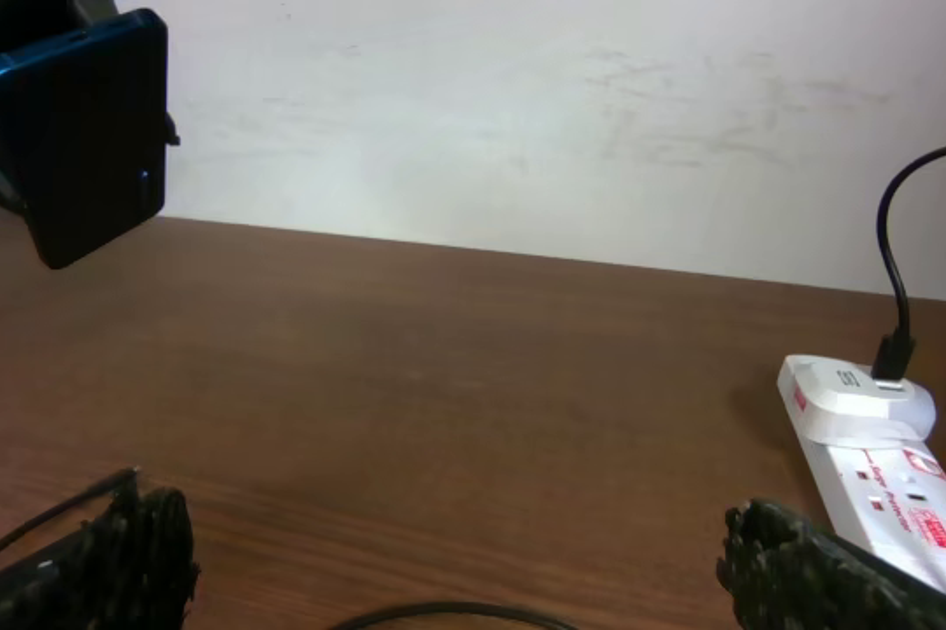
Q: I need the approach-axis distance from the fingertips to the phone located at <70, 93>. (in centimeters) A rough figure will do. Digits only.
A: 17
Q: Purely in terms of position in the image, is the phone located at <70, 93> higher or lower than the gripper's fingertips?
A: higher
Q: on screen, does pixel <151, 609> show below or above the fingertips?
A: below
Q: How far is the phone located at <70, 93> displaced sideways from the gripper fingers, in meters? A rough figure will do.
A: left by 0.16
